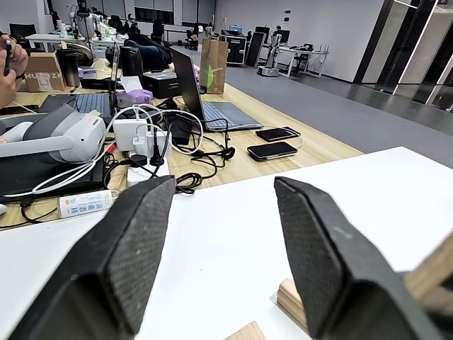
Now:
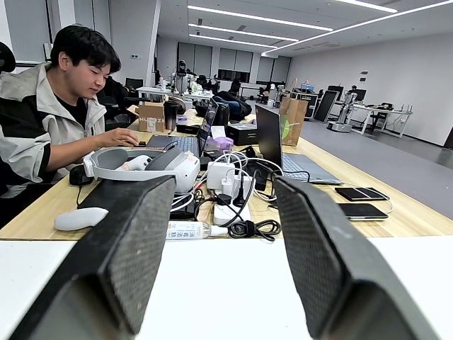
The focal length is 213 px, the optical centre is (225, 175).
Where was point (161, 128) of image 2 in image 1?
[59, 85]
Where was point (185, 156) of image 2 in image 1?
[80, 117]
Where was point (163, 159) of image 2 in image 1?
[47, 123]
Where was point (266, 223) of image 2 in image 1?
[186, 177]
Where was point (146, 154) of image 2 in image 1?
[29, 119]
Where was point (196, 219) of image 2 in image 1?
[106, 188]
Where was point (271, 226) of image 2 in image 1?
[192, 179]
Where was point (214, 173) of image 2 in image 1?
[122, 132]
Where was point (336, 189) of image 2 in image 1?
[257, 132]
